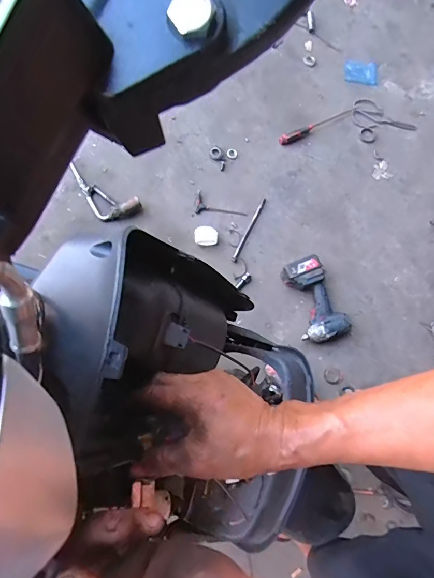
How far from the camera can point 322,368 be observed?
3.829 feet

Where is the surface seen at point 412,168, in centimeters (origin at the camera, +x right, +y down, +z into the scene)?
(64.1, -39.7, 131.0)

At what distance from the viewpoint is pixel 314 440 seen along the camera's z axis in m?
0.302

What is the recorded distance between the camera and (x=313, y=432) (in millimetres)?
304

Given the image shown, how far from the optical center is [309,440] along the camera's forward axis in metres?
0.303

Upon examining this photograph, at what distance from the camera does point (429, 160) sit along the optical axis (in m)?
1.322

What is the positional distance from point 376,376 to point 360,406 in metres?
0.971

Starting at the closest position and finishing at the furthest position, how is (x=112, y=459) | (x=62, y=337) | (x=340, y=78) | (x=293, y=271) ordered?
(x=62, y=337) → (x=112, y=459) → (x=293, y=271) → (x=340, y=78)

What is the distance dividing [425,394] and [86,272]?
260 mm

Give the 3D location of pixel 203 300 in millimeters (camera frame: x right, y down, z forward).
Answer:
(-15, 13, 434)

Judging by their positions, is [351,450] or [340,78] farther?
[340,78]

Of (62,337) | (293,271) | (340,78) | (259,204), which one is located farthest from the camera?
(340,78)

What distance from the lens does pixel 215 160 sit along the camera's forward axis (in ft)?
4.291

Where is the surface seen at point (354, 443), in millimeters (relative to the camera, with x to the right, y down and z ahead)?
(102, 115, 296)

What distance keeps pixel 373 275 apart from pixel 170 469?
1074mm

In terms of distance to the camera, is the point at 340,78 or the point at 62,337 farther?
the point at 340,78

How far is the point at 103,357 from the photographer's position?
23.8cm

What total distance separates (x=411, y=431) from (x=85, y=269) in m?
0.257

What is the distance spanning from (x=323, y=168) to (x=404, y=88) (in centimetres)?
46.8

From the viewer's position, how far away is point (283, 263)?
1.235 metres

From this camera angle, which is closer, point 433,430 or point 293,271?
point 433,430

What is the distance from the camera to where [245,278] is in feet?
3.913

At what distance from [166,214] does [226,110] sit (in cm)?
41.8
